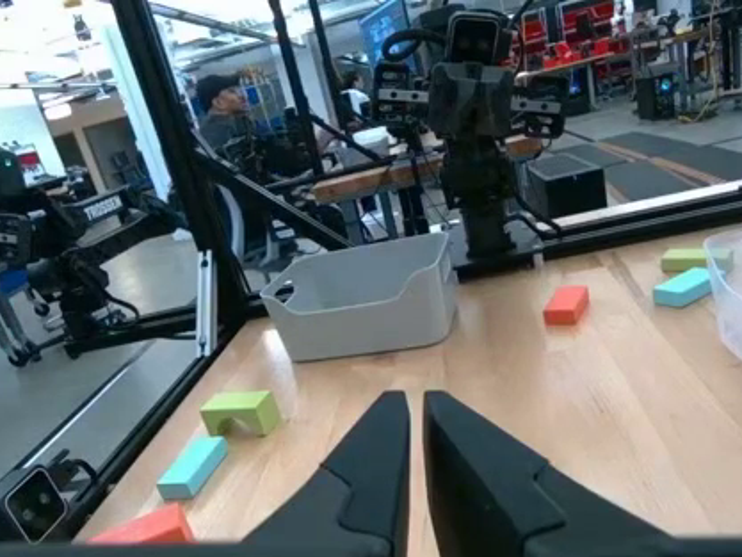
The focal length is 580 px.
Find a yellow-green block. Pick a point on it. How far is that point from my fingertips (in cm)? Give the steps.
Where the fingertips would meet: at (423, 412), depth ≈ 10.9 cm
Yellow-green block: at (246, 408), depth ≈ 49.1 cm
Ahead = object depth − fingertip depth = 49.1 − 10.9 = 38.2 cm
Right of the fingertips ≈ -11.4 cm
Down from the fingertips ≈ 6.1 cm
Straight-line distance = √(ahead² + right² + down²) = √(38.2² + (-11.4)² + 6.1²) = 40.3 cm
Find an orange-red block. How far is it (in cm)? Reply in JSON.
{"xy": [566, 308], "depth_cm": 54.4}
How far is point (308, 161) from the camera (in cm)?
222.3
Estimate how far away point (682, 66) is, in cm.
530.7
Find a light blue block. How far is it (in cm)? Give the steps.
Location: (182, 481)
Edges: (167, 499), (219, 438)
Span in pixels = √((219 − 167)² + (499 − 438)²) = 80 px
Physical span ≈ 6.2 cm
Depth = focal length × physical span ÷ span in pixels = 580 × 6.2 ÷ 80 = 45.0 cm
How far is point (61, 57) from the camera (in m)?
4.71
